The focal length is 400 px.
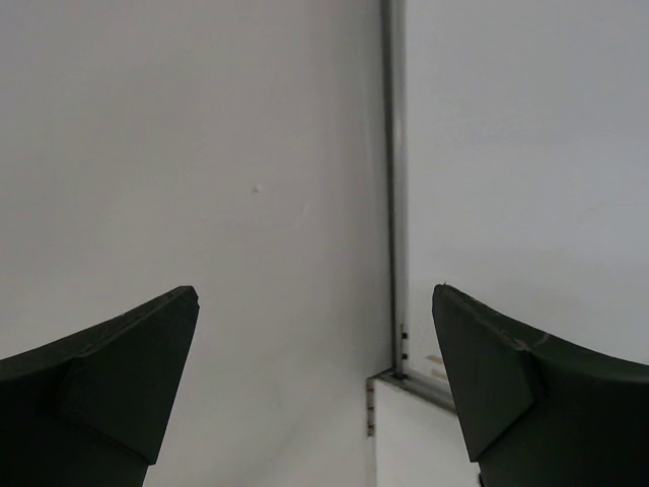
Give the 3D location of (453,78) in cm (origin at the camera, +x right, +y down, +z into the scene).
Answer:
(13.4, -18.1, 41.9)

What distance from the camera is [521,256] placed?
0.382 meters

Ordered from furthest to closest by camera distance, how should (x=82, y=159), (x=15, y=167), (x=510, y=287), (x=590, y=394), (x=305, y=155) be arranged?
(x=305, y=155) → (x=510, y=287) → (x=82, y=159) → (x=15, y=167) → (x=590, y=394)

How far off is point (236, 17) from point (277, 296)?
1.008ft

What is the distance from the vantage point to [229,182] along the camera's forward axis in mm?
422

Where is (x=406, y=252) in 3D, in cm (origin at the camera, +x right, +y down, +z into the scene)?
(10.0, 0.4, 50.4)

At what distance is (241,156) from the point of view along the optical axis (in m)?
0.429

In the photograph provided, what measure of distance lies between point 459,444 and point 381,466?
0.541 feet

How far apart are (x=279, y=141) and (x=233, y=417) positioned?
1.046 feet

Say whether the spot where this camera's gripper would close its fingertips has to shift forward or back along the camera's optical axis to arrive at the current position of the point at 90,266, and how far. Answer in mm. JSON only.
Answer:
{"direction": "forward", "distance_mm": 195}

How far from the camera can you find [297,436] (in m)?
0.508

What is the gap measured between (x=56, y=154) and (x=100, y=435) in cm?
31.6

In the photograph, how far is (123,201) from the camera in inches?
14.07

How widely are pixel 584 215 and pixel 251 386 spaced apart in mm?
380

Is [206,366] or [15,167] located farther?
[206,366]

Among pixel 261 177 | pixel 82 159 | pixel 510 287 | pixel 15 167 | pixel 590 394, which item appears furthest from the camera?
pixel 261 177

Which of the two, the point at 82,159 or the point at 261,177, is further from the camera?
the point at 261,177

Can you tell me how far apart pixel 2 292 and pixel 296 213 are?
28.8cm

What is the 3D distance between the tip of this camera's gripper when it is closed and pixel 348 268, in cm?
39.3

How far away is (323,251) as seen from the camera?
0.512m

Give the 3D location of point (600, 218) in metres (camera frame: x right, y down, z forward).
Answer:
(0.226, -0.025, 0.325)

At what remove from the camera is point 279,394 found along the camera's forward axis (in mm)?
485

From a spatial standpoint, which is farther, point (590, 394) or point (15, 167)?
point (15, 167)

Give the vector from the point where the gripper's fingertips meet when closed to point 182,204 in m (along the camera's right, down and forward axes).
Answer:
(-0.138, -0.061, 0.242)

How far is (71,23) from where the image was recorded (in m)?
0.323

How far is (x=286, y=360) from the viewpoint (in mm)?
488

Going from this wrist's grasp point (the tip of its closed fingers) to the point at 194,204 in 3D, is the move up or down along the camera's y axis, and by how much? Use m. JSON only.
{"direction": "up", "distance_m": 0.061}
